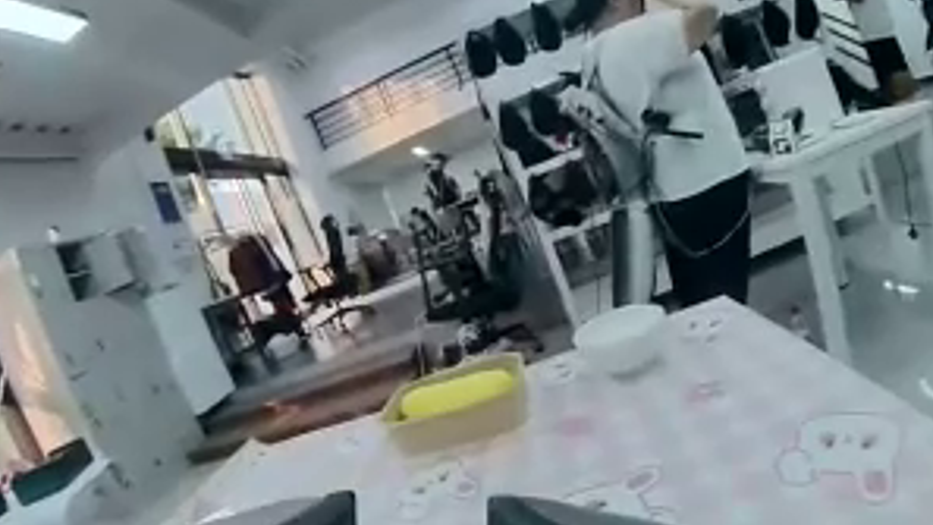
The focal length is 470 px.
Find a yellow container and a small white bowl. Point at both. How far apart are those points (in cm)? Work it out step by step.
Yellow container: at (431, 413), depth ≈ 48.7 cm
Small white bowl: at (620, 341), depth ≈ 45.3 cm
Gap in the image plane ≈ 20.5 cm
Depth gap = 48.7 - 45.3 = 3.4 cm
Total distance = sqrt(gap in the image plane^2 + depth gap^2) = sqrt(20.5^2 + 3.4^2) = 20.8 cm
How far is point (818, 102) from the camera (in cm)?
120.7
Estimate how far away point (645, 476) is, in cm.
30.8
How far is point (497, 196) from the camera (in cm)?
278.3
